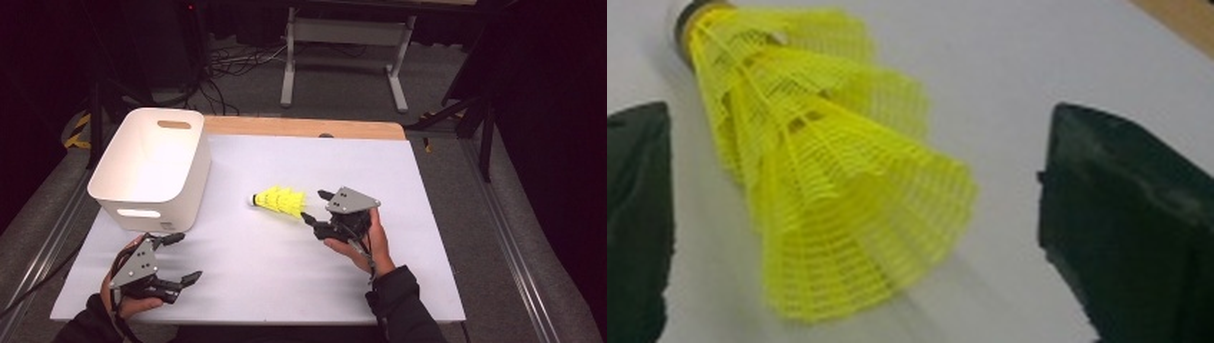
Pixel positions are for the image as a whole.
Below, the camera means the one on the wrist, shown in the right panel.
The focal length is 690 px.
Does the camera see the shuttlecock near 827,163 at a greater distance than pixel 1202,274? yep
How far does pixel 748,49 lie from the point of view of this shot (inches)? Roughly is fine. 8 inches from the camera.
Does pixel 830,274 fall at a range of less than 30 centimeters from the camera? yep
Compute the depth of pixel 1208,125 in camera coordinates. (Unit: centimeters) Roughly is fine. The depth is 33 centimeters.
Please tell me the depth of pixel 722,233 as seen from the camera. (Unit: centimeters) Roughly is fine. Pixel 722,233 sits about 21 centimeters away.
